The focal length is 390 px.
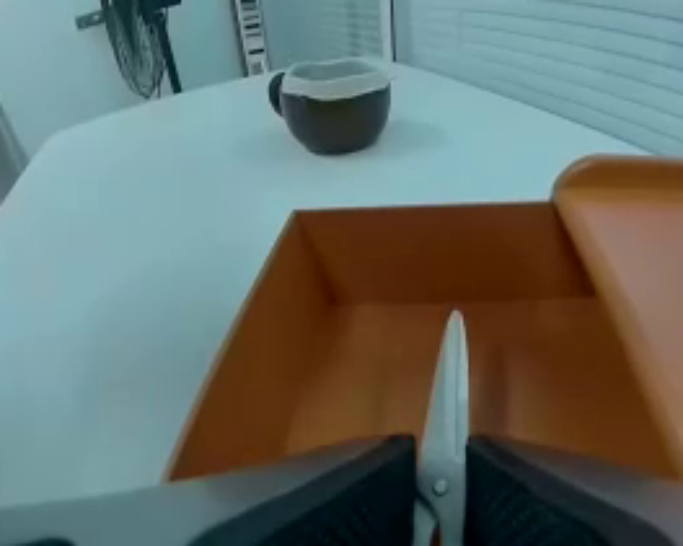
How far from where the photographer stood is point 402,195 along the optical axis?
0.283 m

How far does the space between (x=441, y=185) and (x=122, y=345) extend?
0.772 feet

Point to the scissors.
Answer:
(446,404)

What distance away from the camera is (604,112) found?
355 millimetres

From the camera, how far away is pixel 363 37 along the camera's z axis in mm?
777

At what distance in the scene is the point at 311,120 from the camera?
322 millimetres

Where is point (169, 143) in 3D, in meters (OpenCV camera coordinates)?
(-0.204, -0.145, 0.438)

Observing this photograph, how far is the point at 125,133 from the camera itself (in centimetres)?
50.9

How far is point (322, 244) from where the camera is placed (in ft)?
0.582

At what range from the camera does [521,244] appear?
0.511 feet

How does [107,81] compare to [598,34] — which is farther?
[107,81]

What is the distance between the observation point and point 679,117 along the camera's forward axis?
0.273 m

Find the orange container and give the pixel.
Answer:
(278, 348)

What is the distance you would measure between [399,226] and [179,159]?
1.028 feet

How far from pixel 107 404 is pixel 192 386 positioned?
0.140 feet

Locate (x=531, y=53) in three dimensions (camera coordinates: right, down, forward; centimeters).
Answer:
(23.5, -28.7, 41.6)

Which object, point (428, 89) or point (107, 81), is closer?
point (428, 89)

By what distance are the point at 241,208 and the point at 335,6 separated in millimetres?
816

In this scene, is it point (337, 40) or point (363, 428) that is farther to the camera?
point (337, 40)
